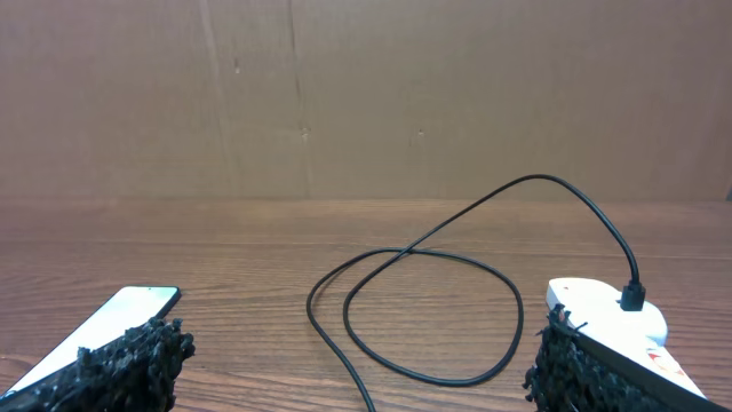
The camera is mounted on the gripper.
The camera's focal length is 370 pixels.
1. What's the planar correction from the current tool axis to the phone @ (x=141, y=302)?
left: 247 mm, then down: 197 mm
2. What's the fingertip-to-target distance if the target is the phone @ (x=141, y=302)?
about 404 mm
